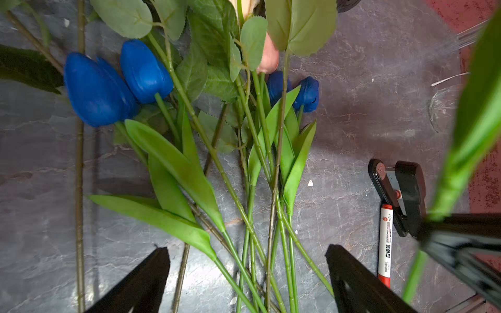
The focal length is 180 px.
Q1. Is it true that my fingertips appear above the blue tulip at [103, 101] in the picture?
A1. Nope

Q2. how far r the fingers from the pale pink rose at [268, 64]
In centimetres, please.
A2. 17.9 centimetres

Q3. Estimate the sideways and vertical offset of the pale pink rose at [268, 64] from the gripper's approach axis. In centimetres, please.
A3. Right: 2.3 centimetres, up: 8.4 centimetres

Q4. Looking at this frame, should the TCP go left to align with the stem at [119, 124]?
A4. Yep

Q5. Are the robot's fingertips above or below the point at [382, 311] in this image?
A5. Above

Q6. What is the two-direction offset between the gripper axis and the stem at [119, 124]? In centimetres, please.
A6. Left: 9.4 centimetres, up: 4.9 centimetres

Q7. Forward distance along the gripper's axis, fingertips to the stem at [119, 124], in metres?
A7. 0.061 metres

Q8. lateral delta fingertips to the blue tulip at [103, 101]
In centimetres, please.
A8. Left: 9.3 centimetres

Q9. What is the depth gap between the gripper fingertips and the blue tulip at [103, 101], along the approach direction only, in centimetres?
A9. 5.3 centimetres

